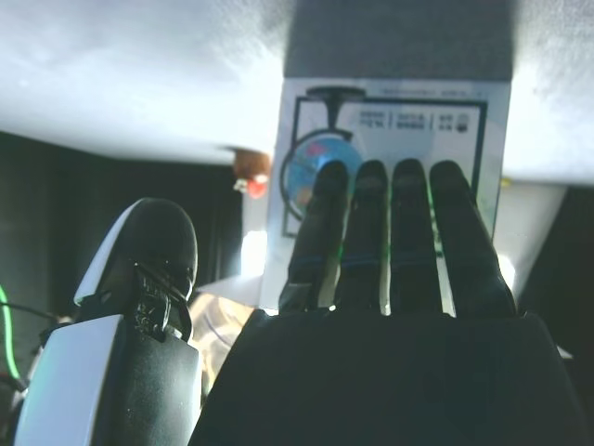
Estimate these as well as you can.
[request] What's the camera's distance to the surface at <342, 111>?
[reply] 19.0 centimetres
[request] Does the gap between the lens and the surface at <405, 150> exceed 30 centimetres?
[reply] Nope
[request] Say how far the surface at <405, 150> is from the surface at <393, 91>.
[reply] 3.8 centimetres
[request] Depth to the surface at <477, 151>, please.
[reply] 17.3 centimetres
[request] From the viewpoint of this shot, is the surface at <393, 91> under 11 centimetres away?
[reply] Nope
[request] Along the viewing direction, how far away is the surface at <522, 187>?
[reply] 54.7 centimetres
